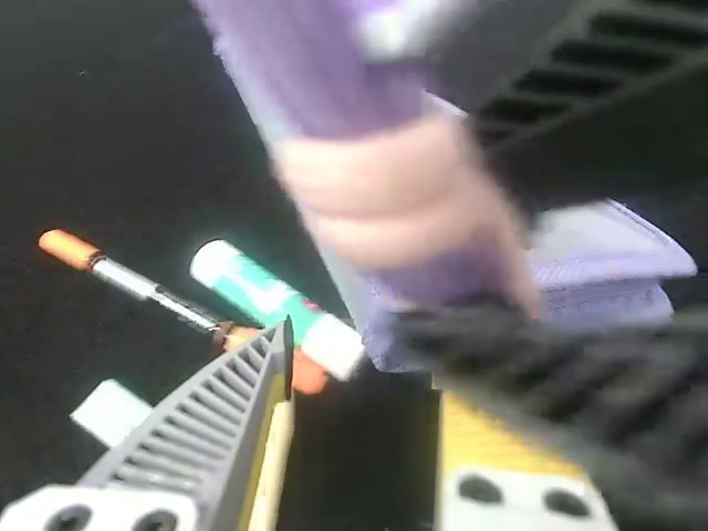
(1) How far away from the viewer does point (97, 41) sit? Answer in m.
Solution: The depth is 0.353 m.
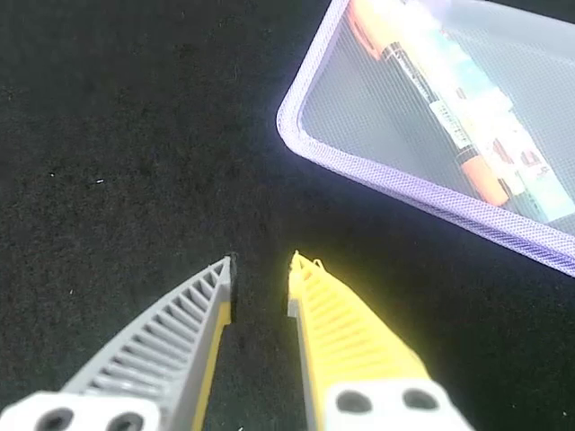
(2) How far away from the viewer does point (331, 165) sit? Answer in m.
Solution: The depth is 0.212 m.
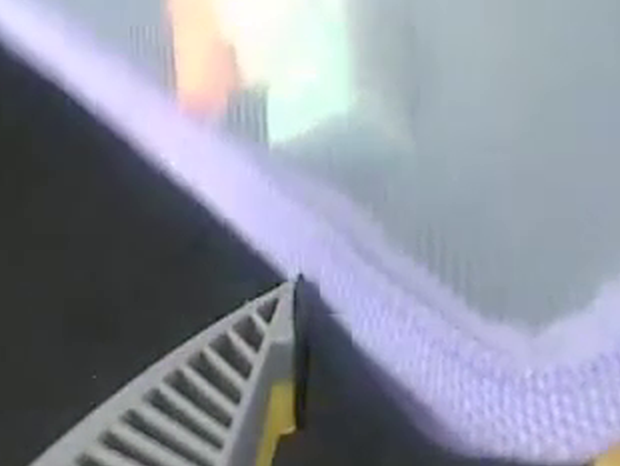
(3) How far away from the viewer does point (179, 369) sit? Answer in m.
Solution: The depth is 0.114 m.
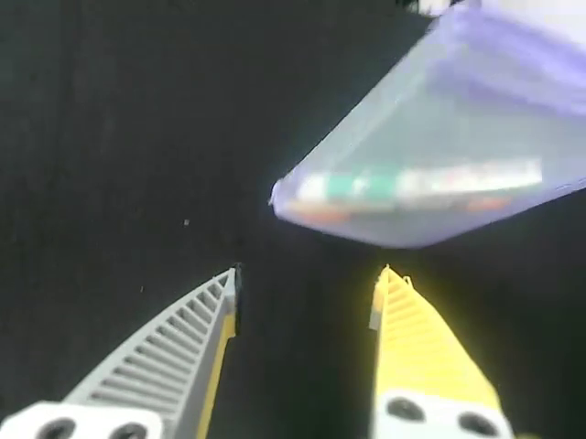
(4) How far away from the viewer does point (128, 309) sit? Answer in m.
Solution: The depth is 0.302 m.
